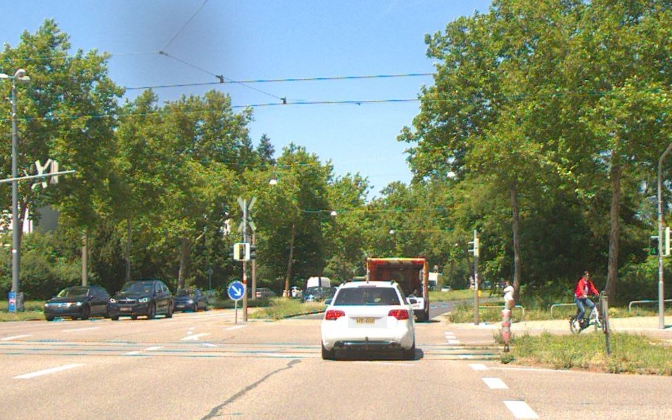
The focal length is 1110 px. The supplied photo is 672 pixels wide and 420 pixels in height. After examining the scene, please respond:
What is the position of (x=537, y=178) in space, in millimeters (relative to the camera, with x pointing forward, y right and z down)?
(52922, 9675, -1418)

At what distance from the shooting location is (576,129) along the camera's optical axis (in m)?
45.2

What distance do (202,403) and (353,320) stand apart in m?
6.46

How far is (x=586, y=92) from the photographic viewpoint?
42.7 metres

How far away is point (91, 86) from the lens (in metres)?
59.9

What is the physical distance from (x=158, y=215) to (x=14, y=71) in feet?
59.2

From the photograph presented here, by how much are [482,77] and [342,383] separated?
3753cm

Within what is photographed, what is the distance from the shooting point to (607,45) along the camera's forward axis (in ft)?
135

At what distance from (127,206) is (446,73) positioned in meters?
20.3

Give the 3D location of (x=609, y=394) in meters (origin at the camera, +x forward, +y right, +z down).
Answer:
(13.45, 3.38, 2.17)

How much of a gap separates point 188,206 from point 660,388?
220 feet

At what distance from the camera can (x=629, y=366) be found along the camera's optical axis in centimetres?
1665

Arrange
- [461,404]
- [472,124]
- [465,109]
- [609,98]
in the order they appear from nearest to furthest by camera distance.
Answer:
1. [461,404]
2. [609,98]
3. [465,109]
4. [472,124]

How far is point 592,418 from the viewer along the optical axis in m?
11.4

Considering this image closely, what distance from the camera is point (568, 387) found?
1444 cm

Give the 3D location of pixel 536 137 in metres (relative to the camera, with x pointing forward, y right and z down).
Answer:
(47.67, 8.62, -2.96)

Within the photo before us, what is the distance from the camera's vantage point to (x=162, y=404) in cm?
1317

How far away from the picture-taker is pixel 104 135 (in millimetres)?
59878

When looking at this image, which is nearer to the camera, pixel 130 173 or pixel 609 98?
pixel 609 98

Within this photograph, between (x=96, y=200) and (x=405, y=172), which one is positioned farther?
(x=96, y=200)

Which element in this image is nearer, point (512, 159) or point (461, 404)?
point (461, 404)

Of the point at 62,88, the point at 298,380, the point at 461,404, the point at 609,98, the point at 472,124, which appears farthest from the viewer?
the point at 62,88

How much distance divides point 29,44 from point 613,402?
164ft
